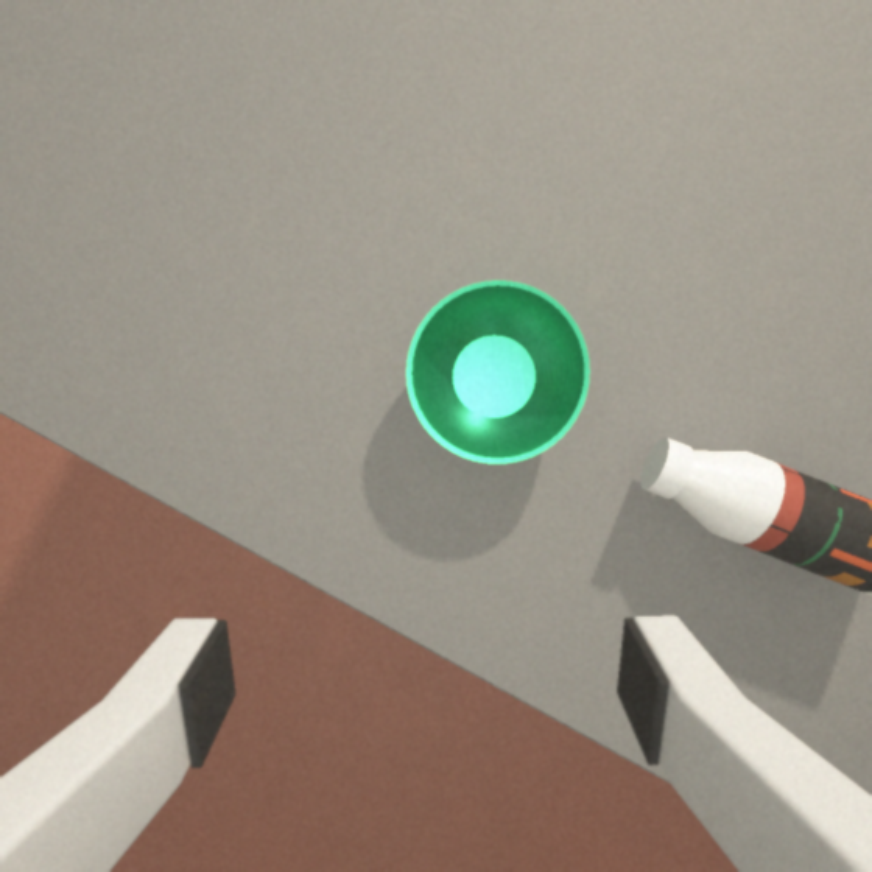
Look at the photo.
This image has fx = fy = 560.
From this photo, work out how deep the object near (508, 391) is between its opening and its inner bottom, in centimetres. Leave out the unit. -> 3.1
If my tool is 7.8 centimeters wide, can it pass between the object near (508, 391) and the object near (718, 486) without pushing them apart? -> No.
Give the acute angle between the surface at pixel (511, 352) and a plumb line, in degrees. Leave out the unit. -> 90
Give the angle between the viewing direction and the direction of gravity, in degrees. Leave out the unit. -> 3
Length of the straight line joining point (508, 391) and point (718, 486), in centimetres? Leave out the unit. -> 11.9
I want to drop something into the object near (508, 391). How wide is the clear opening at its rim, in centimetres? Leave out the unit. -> 9.0
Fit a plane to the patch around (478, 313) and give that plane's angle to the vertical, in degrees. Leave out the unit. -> 44
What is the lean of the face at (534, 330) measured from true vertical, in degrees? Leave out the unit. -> 47
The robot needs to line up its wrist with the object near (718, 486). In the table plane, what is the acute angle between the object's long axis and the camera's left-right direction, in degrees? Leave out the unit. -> 21
